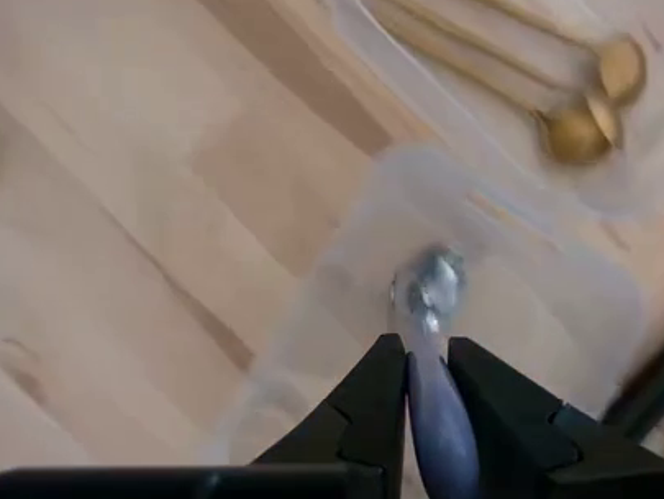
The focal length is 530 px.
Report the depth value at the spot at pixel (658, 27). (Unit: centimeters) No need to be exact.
31
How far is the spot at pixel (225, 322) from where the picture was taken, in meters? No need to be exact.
0.29
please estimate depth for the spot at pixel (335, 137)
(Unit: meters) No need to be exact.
0.30
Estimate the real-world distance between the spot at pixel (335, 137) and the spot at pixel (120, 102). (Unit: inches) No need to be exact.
4
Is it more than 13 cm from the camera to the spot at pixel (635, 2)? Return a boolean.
true
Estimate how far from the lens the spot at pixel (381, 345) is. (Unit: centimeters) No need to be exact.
10
